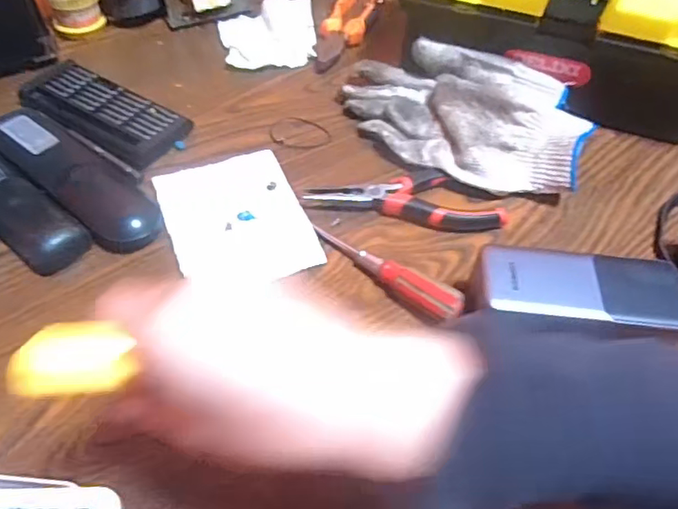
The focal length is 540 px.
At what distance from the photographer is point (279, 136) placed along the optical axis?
1.559 feet

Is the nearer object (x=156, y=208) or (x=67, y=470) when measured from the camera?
(x=67, y=470)

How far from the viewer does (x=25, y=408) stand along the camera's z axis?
340 millimetres

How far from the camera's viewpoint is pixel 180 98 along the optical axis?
0.497 meters

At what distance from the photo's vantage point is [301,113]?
0.495 metres

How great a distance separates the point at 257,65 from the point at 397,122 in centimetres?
15.8

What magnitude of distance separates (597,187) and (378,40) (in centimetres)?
28.9

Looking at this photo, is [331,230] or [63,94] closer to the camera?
[331,230]

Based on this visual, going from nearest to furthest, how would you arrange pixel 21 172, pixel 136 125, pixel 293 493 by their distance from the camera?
1. pixel 293 493
2. pixel 21 172
3. pixel 136 125

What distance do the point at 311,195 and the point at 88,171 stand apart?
0.572ft

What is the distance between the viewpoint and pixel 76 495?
0.275 m

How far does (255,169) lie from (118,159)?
0.359 ft

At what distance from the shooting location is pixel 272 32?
54.9 centimetres

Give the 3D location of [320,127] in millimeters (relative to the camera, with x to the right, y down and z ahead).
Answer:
(-17, -116, 486)

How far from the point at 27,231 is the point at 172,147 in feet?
0.432

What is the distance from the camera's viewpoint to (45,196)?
15.65 inches

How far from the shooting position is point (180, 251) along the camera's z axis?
0.395m

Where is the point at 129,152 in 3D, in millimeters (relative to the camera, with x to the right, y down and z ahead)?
(-171, -84, 439)

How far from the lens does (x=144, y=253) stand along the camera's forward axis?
402 millimetres

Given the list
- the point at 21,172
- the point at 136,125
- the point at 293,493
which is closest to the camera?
the point at 293,493

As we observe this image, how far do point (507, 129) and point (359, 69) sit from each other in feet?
0.495

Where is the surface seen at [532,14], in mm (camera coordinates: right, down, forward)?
(158, -196, 435)
